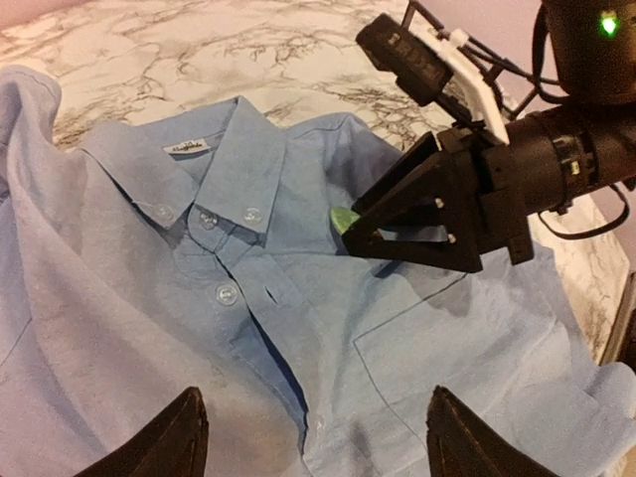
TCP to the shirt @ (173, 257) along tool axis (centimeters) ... 10
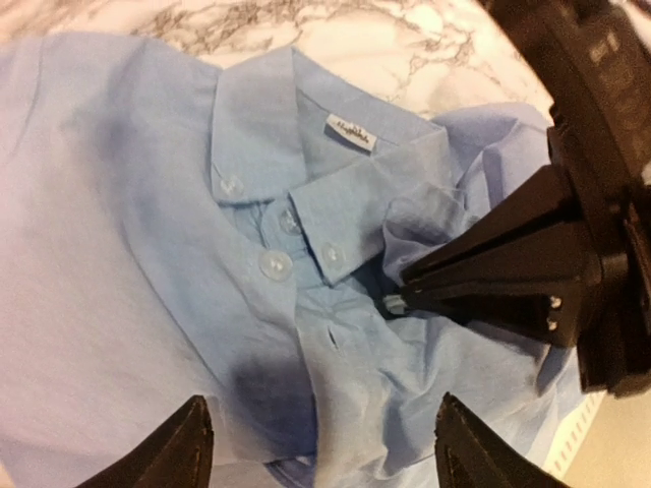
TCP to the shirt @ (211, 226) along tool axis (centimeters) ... 7
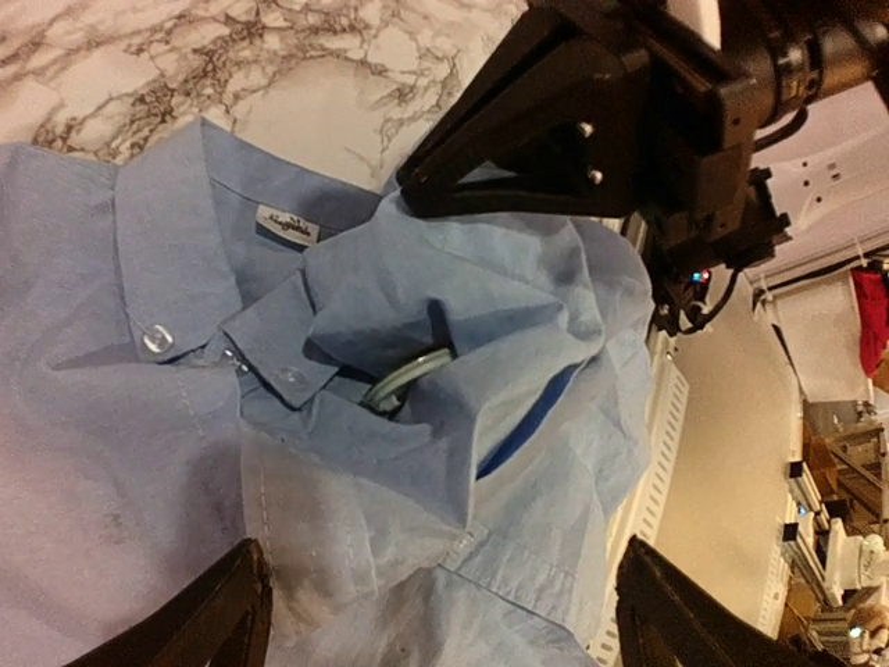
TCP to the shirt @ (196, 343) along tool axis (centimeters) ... 9
